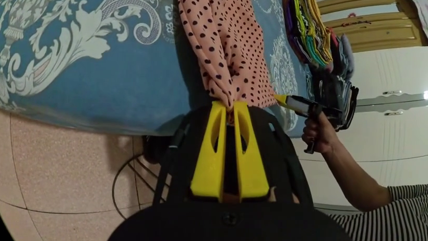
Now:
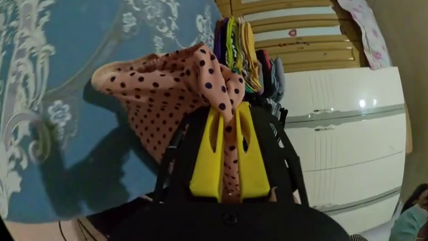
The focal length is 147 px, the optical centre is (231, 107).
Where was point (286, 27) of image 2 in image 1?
[346, 8]
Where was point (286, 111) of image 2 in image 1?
[357, 89]
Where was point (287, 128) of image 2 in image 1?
[357, 112]
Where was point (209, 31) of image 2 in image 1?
[278, 4]
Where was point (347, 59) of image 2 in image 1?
[408, 38]
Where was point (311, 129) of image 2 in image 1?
[381, 113]
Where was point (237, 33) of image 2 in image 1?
[304, 6]
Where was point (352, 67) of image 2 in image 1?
[414, 46]
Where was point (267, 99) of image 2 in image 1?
[337, 76]
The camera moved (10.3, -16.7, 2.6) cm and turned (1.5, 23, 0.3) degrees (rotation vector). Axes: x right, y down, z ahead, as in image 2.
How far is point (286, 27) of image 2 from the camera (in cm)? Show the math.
Same point in image 1: (346, 8)
Lens distortion: too large to triangulate
Estimated depth ≈ 182.1 cm
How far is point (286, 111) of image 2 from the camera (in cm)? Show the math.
Same point in image 1: (357, 89)
Lens distortion: too large to triangulate
Estimated depth ≈ 129.7 cm
